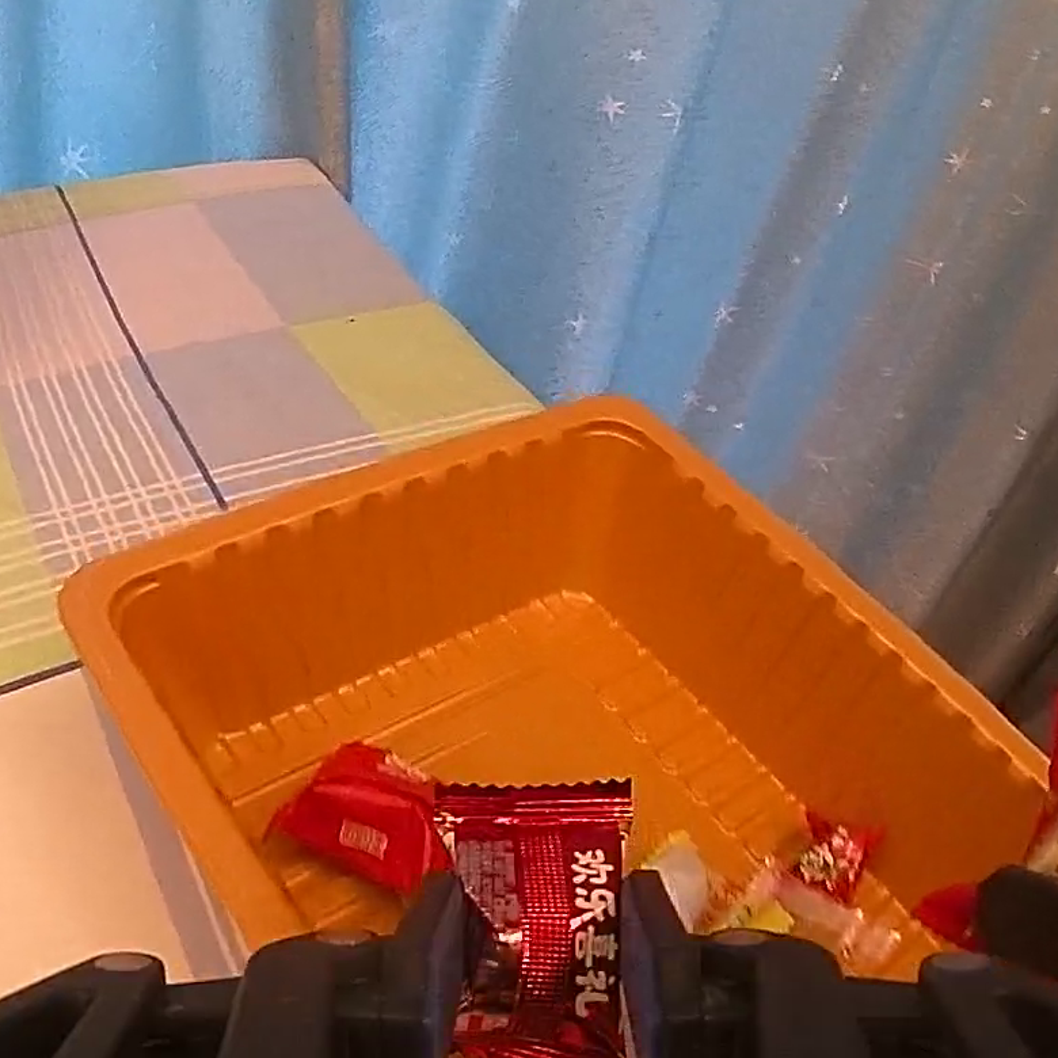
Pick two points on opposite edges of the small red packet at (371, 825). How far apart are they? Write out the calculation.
True size ≈ 3.4 cm
Edges: (345, 872), (406, 765)
Size in the image = √((406 - 345)² + (872 - 765)²) = 123 px
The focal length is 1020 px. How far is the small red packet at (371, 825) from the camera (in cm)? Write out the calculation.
Distance from the camera = focal length · true size / size in the image = 1020 · 3.4 / 123 = 28.2 cm
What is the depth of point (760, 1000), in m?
0.089
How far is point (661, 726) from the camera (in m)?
0.347
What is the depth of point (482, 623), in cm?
35.9
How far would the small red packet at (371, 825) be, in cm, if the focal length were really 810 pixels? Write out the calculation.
Distance from the camera = focal length · true size / size in the image = 810 · 3.4 / 123 = 22.4 cm
